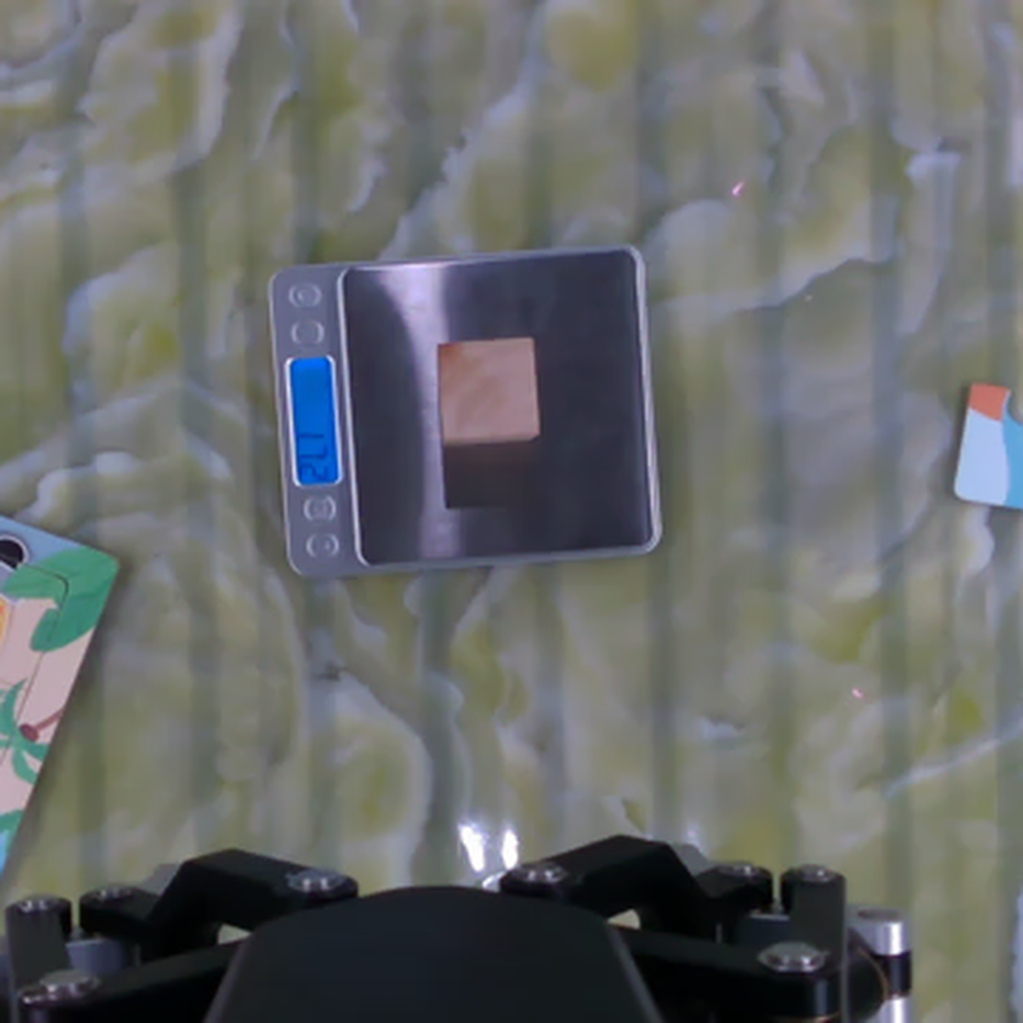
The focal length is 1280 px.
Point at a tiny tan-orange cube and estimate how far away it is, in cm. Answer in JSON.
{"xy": [487, 385], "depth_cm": 40.6}
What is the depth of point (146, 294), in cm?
44.7
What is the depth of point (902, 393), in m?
0.452
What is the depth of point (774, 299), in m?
0.450
